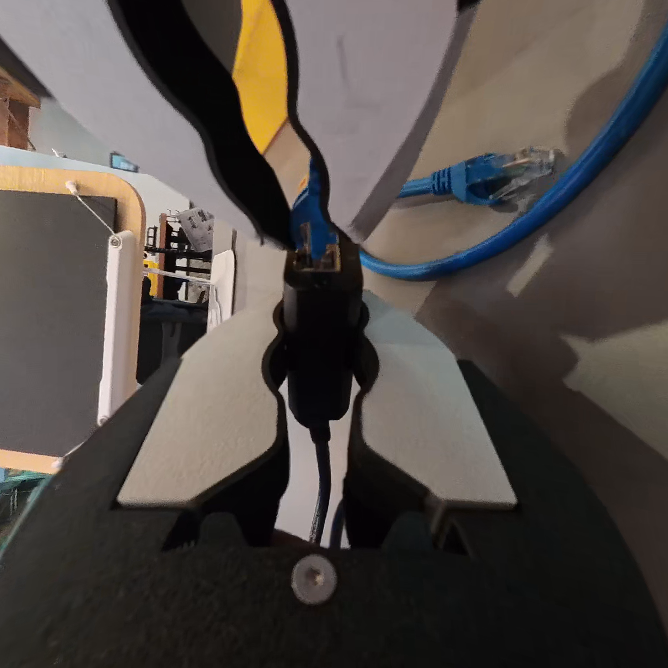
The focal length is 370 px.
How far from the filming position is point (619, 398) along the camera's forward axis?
92mm

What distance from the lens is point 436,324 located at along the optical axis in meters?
0.15

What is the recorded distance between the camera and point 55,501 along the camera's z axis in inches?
2.41

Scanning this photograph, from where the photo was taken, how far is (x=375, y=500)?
73mm

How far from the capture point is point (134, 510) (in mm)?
61

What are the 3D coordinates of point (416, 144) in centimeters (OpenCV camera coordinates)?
(1.5, -3.4, 6.5)

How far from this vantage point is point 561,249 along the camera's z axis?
4.11 inches

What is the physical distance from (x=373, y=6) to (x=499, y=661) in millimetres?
80

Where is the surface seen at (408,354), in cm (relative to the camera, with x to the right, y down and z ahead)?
(1.9, 0.5, 9.6)

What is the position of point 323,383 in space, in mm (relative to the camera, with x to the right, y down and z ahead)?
(-3, 15, 113)

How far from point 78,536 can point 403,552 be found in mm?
50

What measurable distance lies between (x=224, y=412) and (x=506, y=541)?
2.21 inches

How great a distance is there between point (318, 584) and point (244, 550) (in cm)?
1.1

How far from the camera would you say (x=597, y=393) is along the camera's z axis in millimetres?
96

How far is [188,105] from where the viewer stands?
5.9cm

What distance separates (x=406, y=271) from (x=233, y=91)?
0.325 ft

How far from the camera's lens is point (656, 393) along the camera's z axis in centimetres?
8.5
